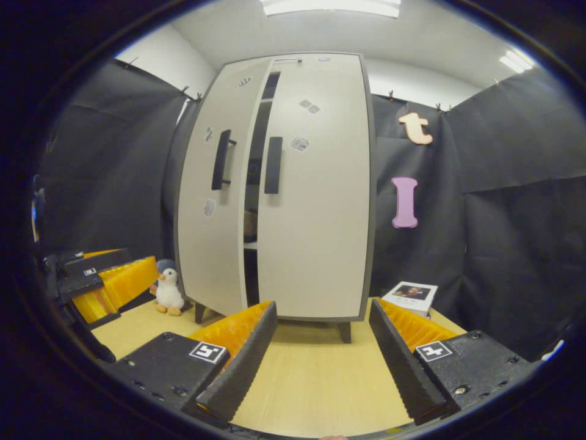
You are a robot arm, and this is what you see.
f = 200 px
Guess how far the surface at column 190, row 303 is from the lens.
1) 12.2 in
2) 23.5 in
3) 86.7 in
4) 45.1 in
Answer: 2)
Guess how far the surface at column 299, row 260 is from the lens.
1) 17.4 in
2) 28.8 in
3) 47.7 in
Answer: 1)
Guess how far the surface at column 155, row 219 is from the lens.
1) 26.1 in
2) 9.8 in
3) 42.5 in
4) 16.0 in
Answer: 1)
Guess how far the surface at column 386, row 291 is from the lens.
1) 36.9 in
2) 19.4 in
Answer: 1)
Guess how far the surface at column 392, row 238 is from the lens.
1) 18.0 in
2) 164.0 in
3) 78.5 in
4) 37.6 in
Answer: 4)
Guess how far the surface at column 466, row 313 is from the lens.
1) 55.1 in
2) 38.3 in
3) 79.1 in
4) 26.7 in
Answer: 4)
